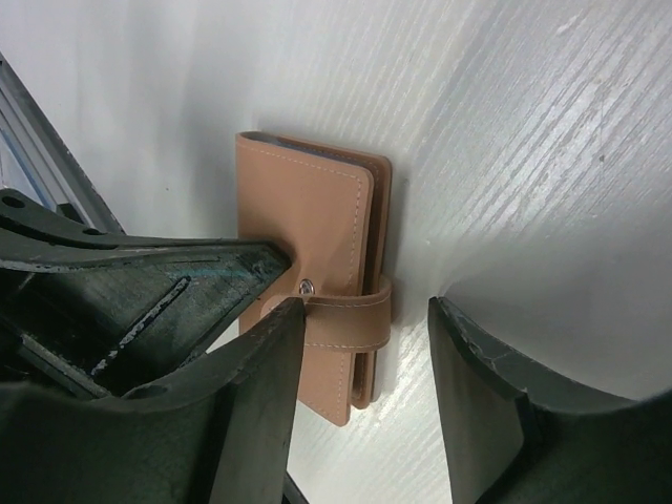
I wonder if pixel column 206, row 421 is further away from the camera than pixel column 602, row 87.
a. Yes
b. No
b
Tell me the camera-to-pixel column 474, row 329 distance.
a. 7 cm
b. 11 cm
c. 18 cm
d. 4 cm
b
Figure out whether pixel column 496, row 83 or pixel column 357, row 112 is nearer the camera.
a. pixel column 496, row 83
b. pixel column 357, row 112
a
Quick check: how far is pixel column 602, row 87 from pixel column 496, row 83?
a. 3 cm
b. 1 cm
a
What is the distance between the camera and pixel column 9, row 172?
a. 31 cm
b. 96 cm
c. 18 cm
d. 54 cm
d
